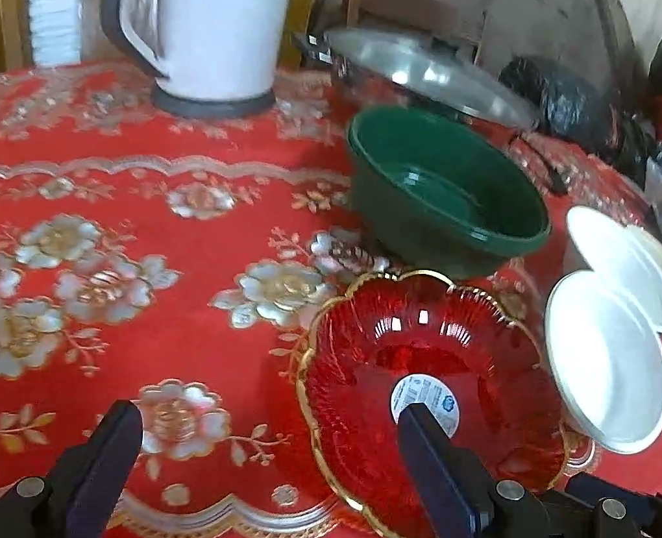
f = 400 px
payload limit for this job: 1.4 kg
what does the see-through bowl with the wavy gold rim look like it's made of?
glass, or maybe clear plastic
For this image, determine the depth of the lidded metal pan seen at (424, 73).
It's 49.0 centimetres away.
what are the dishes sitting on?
a table with a red floral tablecloth
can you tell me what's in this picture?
a robot gripper is over a table with a floral red cloth, where there's a red gold-rimmed bowl, a green bowl, some white dishes, a lidded pot and a white jug or kettle.
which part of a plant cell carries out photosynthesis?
the chloroplast
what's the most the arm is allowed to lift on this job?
1.4 kg
